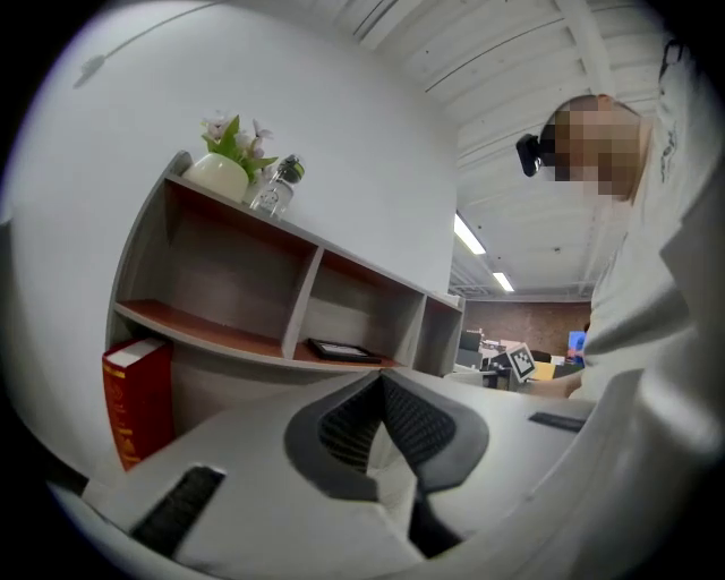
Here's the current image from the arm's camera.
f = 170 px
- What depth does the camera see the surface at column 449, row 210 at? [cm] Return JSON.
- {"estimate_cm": 83.2}
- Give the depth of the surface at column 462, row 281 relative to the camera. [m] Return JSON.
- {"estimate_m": 4.172}
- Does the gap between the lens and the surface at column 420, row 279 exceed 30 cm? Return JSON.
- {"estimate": true}
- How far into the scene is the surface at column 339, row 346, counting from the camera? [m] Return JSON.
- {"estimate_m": 0.417}
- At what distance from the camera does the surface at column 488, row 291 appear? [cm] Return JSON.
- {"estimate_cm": 421.1}
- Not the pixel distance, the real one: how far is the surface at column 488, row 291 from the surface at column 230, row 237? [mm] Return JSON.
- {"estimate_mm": 5376}
